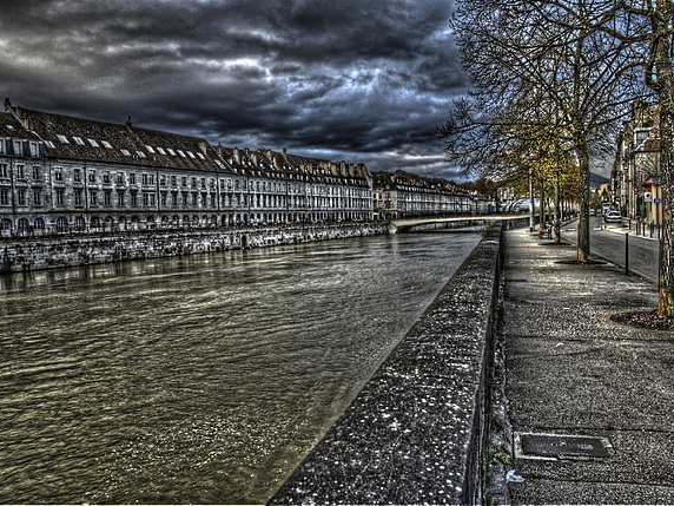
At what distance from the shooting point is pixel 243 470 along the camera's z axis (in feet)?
17.7

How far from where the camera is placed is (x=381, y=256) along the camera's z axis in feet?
119

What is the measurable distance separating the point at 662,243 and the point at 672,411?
14.2 feet

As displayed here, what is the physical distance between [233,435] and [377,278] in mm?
16667

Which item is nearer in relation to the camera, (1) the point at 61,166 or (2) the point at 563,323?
(2) the point at 563,323

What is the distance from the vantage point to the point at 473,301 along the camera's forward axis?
6475 mm

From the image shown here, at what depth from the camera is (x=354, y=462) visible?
220 centimetres

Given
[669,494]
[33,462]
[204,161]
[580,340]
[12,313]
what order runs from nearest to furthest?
[669,494], [33,462], [580,340], [12,313], [204,161]

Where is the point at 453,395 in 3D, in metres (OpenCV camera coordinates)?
(0.71, 0.87, 3.02)

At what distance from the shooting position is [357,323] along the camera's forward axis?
1294 cm

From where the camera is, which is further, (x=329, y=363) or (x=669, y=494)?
(x=329, y=363)

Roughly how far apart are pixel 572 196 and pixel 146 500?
62.7 m

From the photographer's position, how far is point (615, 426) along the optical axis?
4.21 metres

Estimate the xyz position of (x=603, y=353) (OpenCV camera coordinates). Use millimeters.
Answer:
(3435, 1291, 6366)

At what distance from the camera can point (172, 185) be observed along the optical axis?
62687 millimetres

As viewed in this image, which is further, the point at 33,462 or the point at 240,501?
the point at 33,462

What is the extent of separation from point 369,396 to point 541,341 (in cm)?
490

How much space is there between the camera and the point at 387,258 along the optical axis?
33951 mm

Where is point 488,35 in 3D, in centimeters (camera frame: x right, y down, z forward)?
(296, -424, 965)

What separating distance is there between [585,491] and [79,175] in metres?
57.4

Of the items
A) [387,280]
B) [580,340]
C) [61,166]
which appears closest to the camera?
[580,340]

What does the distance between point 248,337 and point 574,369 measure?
7.83 meters

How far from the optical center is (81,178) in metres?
52.0
